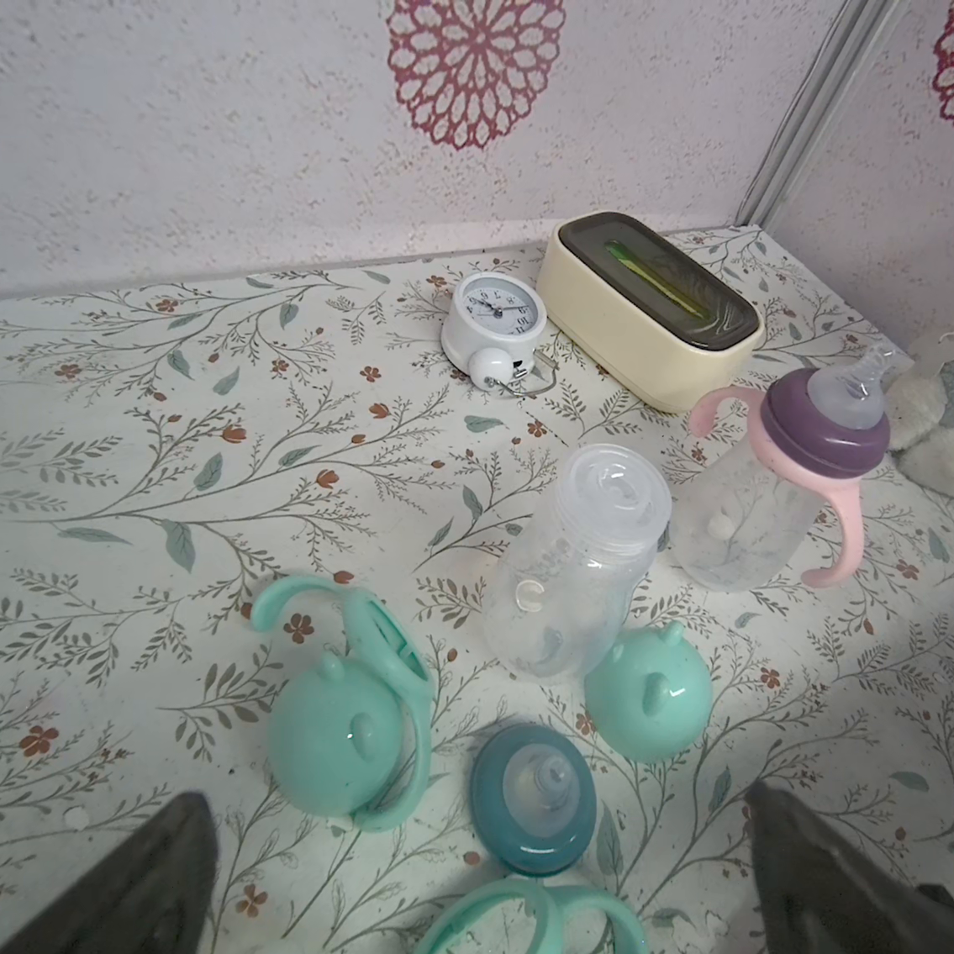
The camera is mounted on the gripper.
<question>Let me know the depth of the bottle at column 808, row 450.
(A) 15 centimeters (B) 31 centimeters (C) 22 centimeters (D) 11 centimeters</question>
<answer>B</answer>
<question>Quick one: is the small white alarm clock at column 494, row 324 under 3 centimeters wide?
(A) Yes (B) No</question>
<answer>B</answer>
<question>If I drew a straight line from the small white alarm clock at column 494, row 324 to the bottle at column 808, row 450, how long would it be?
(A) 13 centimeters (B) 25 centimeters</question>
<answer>B</answer>
